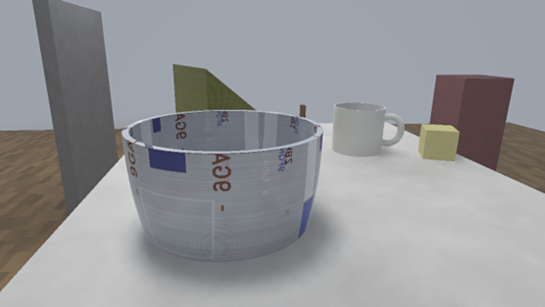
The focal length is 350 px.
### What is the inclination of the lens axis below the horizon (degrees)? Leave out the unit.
17

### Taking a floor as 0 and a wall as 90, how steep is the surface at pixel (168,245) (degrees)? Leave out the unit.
78

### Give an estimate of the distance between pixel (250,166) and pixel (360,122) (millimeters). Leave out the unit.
314

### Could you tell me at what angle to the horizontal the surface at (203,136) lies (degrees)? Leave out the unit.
87

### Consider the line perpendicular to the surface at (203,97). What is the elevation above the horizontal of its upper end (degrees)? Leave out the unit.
0

